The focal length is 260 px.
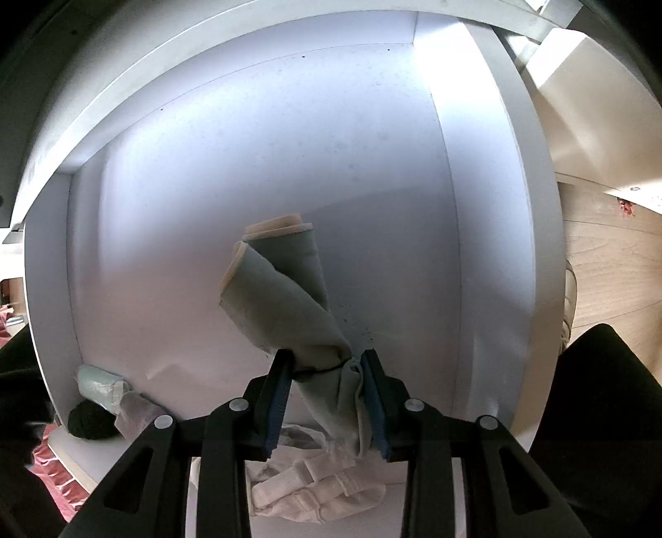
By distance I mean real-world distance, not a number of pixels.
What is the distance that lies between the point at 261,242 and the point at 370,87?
139mm

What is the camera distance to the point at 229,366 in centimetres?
17.7

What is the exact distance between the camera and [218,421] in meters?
0.064

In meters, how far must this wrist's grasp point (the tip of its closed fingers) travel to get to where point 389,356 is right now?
0.049

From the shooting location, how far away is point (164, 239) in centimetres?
16.9

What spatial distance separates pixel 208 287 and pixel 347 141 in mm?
139

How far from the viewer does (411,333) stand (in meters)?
0.154

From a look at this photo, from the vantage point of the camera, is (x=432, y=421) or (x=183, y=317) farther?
(x=183, y=317)

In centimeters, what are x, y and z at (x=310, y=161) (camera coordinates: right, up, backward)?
(-1.1, 8.0, -14.9)

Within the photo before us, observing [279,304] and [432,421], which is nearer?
[432,421]

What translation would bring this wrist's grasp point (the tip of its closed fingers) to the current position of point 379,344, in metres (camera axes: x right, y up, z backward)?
(0.032, 0.000, -0.029)

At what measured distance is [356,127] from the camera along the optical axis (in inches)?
5.62

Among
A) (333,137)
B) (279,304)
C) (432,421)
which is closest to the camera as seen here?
(432,421)

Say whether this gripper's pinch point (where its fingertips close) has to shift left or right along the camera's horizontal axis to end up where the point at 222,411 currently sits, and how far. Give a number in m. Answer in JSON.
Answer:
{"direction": "left", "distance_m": 0.034}

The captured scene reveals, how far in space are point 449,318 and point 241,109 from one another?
210mm

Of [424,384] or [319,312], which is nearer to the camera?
[319,312]

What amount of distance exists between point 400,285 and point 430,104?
131 millimetres

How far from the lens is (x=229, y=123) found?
0.500 feet

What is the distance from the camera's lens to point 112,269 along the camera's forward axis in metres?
0.184

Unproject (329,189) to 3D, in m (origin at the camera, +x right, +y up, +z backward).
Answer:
(0.001, 0.060, -0.150)

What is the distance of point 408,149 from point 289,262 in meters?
0.108

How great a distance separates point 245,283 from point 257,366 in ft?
0.315

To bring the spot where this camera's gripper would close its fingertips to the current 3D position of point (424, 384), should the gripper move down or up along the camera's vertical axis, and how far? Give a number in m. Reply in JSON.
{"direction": "down", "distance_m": 0.030}

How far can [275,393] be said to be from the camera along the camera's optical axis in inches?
3.24

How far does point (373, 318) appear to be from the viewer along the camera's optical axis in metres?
0.156

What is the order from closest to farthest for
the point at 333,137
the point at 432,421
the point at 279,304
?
1. the point at 432,421
2. the point at 279,304
3. the point at 333,137

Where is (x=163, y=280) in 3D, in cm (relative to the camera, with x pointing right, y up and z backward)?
(-13.3, 0.5, -17.6)
